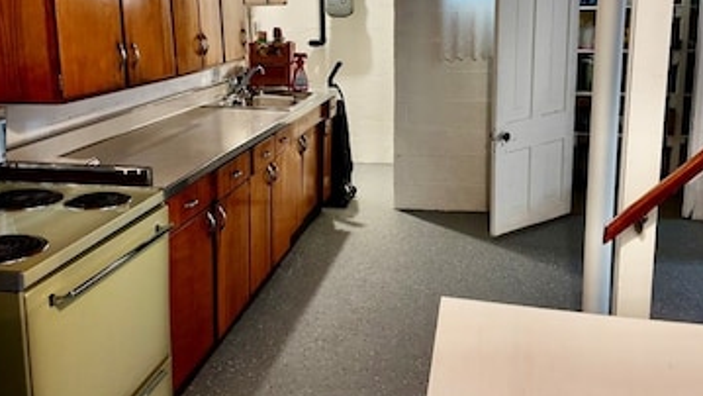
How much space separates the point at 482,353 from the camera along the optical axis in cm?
151

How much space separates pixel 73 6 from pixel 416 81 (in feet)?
9.28

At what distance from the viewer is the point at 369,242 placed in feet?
14.7

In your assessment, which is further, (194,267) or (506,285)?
(506,285)

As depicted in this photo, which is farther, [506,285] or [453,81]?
[453,81]

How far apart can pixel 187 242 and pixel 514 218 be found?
2488mm

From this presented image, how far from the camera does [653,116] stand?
2279 mm

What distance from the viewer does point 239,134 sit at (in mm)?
3435

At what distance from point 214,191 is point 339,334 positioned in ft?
3.01

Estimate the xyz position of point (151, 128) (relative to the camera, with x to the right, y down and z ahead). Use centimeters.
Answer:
(-100, -35, 358)

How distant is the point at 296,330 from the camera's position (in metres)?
3.34

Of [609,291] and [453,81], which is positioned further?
[453,81]

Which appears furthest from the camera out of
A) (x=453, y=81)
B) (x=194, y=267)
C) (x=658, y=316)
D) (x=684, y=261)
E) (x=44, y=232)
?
(x=453, y=81)

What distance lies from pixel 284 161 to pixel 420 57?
4.67 feet

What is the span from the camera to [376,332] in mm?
3317

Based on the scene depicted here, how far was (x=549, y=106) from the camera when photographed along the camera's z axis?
178 inches

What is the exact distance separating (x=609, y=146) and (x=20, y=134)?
2331mm

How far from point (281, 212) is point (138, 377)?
5.95ft

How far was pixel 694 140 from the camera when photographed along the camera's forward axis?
15.6ft

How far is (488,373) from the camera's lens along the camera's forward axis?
1.44 meters

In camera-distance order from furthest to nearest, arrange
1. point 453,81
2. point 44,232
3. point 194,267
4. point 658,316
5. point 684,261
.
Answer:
point 453,81, point 684,261, point 658,316, point 194,267, point 44,232

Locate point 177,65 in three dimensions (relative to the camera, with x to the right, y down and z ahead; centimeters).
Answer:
(-81, -62, 329)

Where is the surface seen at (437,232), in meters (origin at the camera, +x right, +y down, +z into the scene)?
(0.57, 0.22, 4.65)
